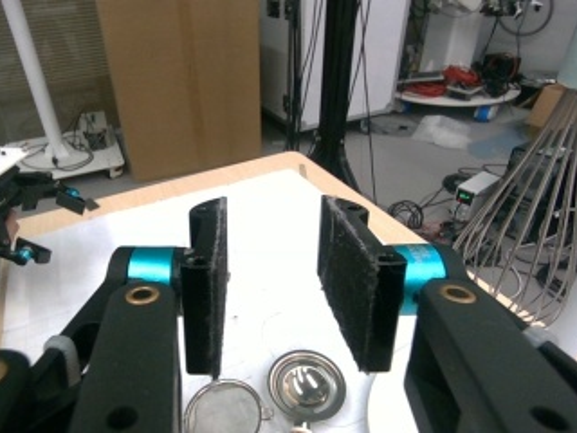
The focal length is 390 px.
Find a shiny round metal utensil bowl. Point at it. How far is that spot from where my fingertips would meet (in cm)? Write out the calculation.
Where the fingertips would meet: at (266, 245), depth ≈ 11.2 cm
Shiny round metal utensil bowl: at (307, 383), depth ≈ 36.7 cm
Forward = object depth - fingertip depth = 36.7 - 11.2 = 25.5 cm
Right of the fingertips ≈ 6.0 cm
Down from the fingertips ≈ 14.9 cm
Total distance = √(forward² + right² + down²) = √(25.5² + 6.0² + 14.9²) = 30.1 cm
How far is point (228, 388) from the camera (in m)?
0.363
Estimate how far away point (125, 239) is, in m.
0.605
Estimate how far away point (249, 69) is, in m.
2.008
